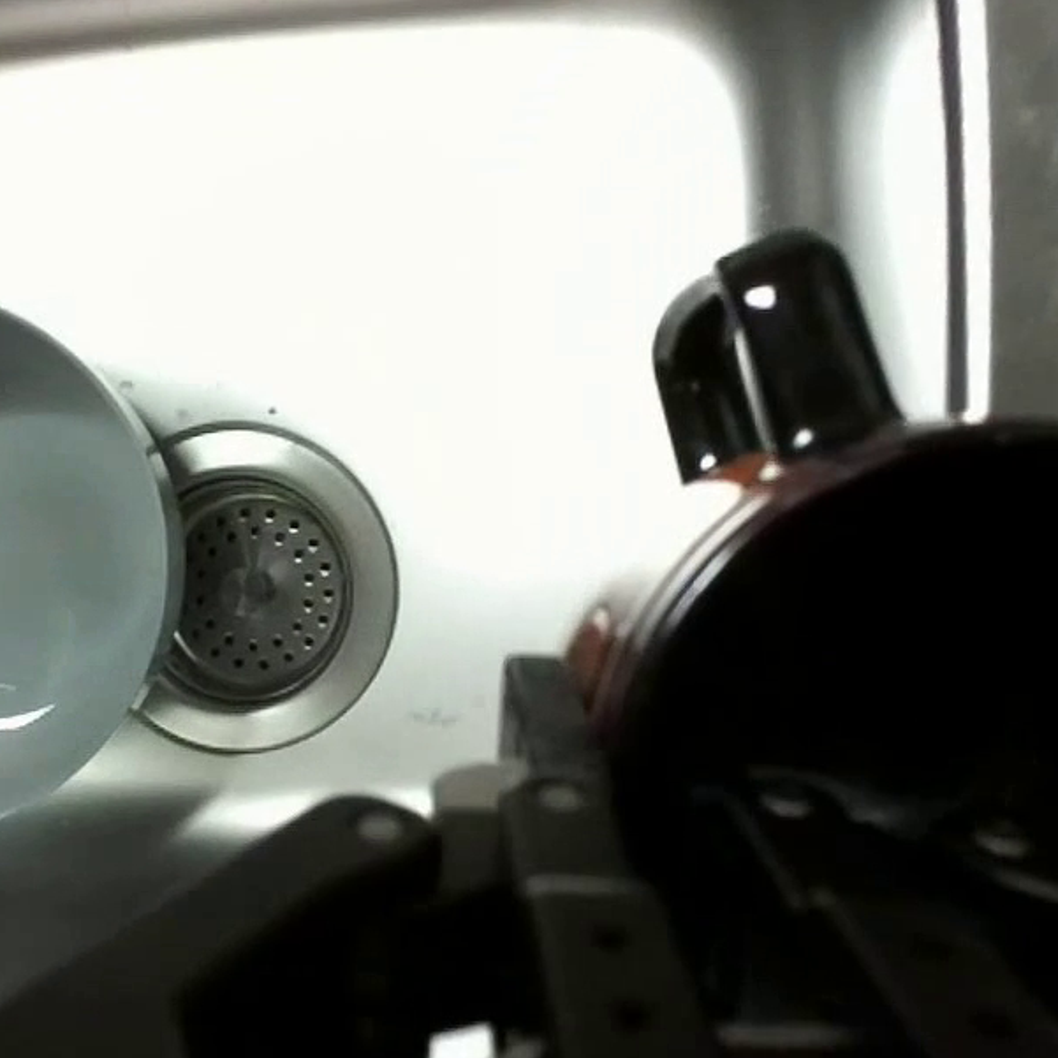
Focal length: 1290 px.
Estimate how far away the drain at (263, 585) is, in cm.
47.3
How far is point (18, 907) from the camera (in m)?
0.470
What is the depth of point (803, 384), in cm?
16.1
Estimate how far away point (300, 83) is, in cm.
44.6
